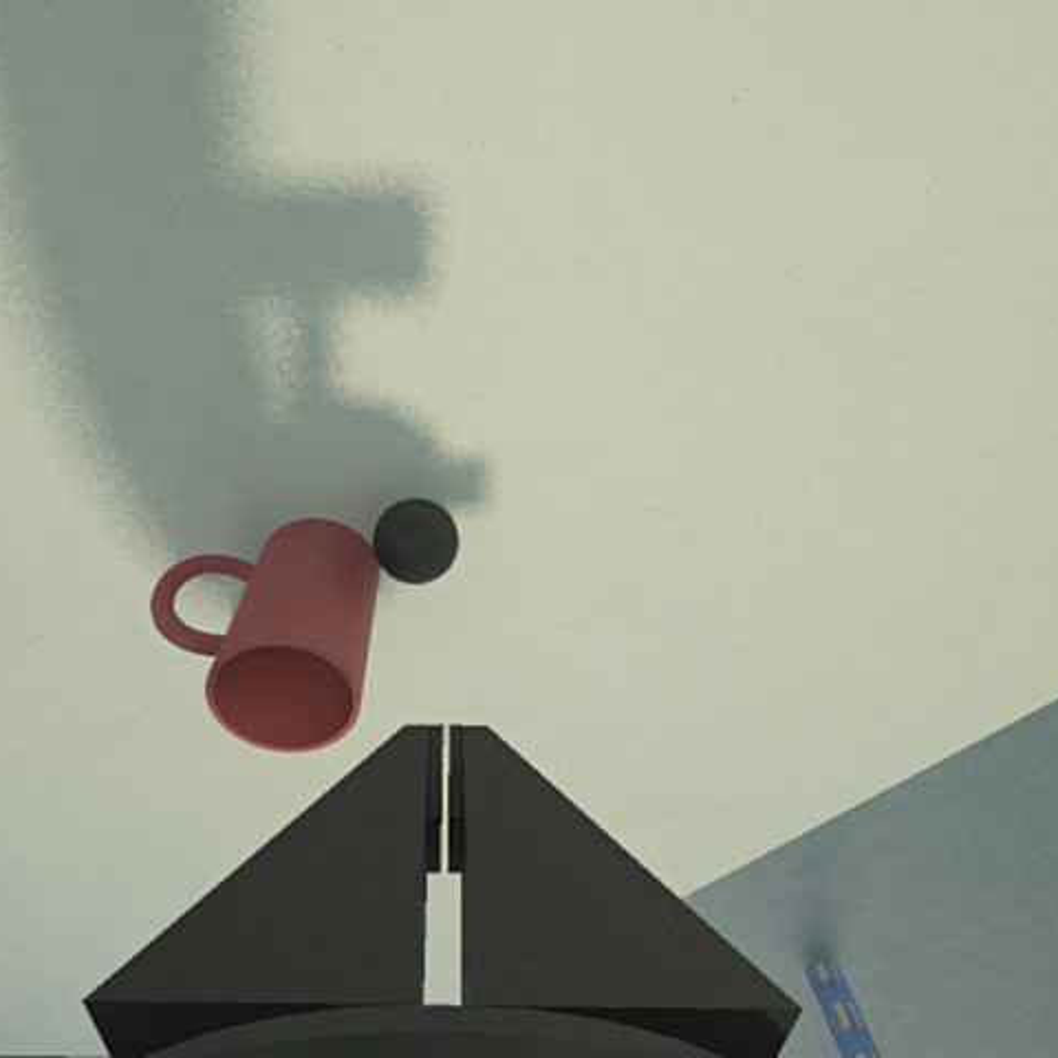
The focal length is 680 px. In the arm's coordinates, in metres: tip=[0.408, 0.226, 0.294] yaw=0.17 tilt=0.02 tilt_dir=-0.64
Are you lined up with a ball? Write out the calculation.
Ball: at (415, 541)
Where the gripper would land: (445, 349)
Offset right in the image ≈ -0.013 m
Offset up in the image ≈ -0.077 m
Image right, in the arm's axes = (cos(yaw), sin(yaw)) = (cos(0.17), sin(0.17)) = (0.986, 0.169)
Image up, in the arm's axes = (-sin(yaw), cos(yaw)) = (-0.169, 0.986)
Move = offset right · image right + offset up · image up = -0.013 · (0.986, 0.169) + (-0.077) · (-0.169, 0.986) = (0.000, -0.078) m
Goal = tip + move = (0.408, 0.226) + (0.000, -0.078) = (0.408, 0.148) m
Distance to move = √(0.000² + (-0.078)²) = 0.078 m
Lined up (within 0.02 m)? 0.078 ≥ 0.02, so no
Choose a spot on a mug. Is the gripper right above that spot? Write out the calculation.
Mug: at (296, 607)
Where the gripper would land: (445, 349)
Offset right in the image ≈ -0.062 m
Offset up in the image ≈ -0.089 m
Image right, in the arm's axes = (cos(yaw), sin(yaw)) = (cos(0.17), sin(0.17)) = (0.986, 0.169)
Image up, in the arm's axes = (-sin(yaw), cos(yaw)) = (-0.169, 0.986)
Move = offset right · image right + offset up · image up = -0.062 · (0.986, 0.169) + (-0.089) · (-0.169, 0.986) = (-0.046, -0.098) m
Goal = tip + move = (0.408, 0.226) + (-0.046, -0.098) = (0.362, 0.128) m
Distance to move = √((-0.046)² + (-0.098)²) = 0.108 m
Lined up (within 0.02 m)? 0.108 ≥ 0.02, so no
